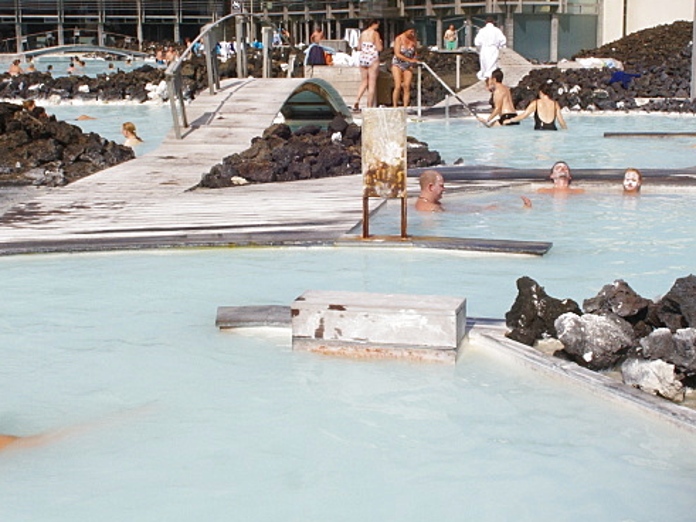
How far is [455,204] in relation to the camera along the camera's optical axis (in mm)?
9554

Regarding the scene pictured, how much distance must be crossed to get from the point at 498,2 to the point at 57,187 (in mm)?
26041

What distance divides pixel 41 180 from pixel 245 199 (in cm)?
383

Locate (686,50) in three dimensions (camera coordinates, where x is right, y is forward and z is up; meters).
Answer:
(8.42, 26.31, 5.22)

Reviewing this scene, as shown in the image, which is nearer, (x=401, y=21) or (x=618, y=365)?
(x=618, y=365)

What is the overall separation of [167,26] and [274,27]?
576 cm

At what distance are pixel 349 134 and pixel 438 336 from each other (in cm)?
941

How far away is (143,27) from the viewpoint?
52.8 m

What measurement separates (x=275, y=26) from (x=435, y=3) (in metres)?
14.9

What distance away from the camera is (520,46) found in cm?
3622

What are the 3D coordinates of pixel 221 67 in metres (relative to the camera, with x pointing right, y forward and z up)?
(-3.17, 27.24, 4.88)

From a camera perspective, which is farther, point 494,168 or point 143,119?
point 143,119

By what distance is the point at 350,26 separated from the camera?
4725 centimetres

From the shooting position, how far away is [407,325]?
519cm

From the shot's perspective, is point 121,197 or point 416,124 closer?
point 121,197

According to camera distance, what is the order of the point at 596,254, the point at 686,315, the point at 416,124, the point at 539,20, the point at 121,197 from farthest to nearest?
the point at 539,20, the point at 416,124, the point at 121,197, the point at 596,254, the point at 686,315

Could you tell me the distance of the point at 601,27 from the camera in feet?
116

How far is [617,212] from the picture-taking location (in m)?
9.28

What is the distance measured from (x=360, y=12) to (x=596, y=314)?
130 ft

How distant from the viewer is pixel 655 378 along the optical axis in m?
4.56

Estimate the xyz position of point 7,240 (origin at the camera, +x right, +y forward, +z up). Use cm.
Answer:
(-242, 787, 15)

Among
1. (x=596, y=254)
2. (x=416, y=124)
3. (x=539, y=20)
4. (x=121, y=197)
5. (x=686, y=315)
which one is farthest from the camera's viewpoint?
(x=539, y=20)

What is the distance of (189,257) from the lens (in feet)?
24.6
